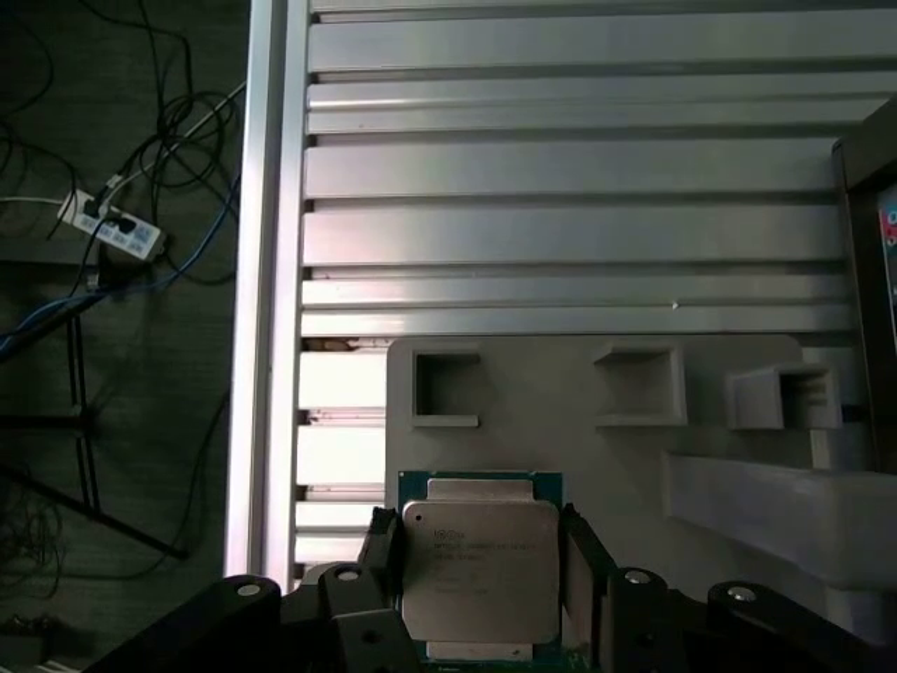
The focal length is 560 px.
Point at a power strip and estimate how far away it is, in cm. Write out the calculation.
Pixel: (145, 239)
Endpoints: (64, 203), (160, 249)
Span in pixels = sqrt((160 - 64)**2 + (249 - 203)**2) = 106 px
Actual span ~ 23.8 cm
Distance from the camera = focal length * actual span / span in pixels = 560 * 23.8 / 106 = 125.7 cm
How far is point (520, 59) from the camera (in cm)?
32.3
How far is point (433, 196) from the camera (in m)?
0.313
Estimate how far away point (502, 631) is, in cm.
14.6
